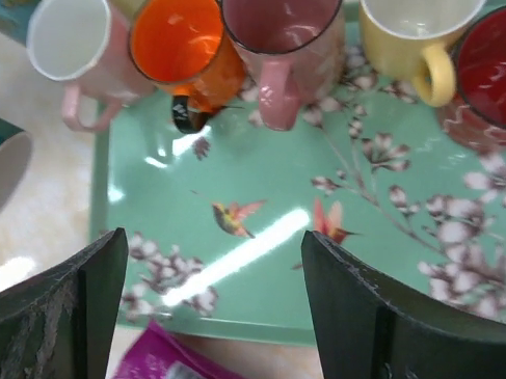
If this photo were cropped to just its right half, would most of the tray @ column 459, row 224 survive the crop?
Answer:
Yes
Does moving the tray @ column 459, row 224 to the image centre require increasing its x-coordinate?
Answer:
No
